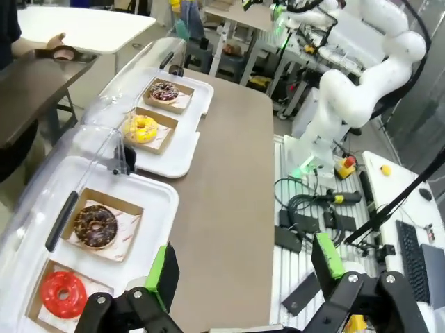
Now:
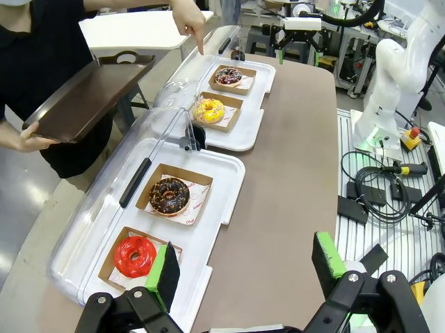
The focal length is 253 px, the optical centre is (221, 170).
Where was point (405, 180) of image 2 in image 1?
[338, 208]
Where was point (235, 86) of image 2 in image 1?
[170, 103]
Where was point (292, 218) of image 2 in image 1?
[228, 252]
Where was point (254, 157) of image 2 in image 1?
[187, 183]
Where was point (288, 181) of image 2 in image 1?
[224, 212]
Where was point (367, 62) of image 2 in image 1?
[302, 86]
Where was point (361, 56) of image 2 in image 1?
[295, 79]
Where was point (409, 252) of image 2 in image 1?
hidden
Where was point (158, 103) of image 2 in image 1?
[87, 117]
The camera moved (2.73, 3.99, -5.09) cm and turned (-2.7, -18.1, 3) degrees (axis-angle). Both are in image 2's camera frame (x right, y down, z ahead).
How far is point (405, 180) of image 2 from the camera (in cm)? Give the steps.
Match in image 1: (338, 208)
Lens distortion: too large to triangulate
Depth ≈ 77.3 cm
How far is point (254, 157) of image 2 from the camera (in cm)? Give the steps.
Match in image 1: (187, 183)
Lens distortion: small
With the camera's turn undone = (187, 183) rotated by (2.7, 18.1, -3) degrees = (268, 171)
Shift in x = 268 − 254 = 14 px
Pixels from centre = 268 − 221 = 47 px
Depth = (focal length × move right − pixels from centre × move ahead) / shift = (253 × 2.73 − 47 × (-5.09)) / 14 = (690.69 − (-239.23)) / 14 = 929.92 / 14 = 66.4 cm
